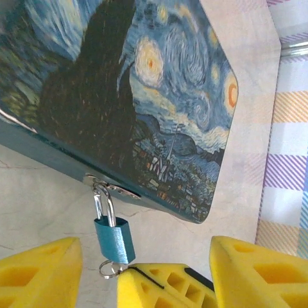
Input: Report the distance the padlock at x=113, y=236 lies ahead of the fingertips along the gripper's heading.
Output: 0.040 m.
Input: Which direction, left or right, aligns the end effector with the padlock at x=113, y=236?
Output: Left.
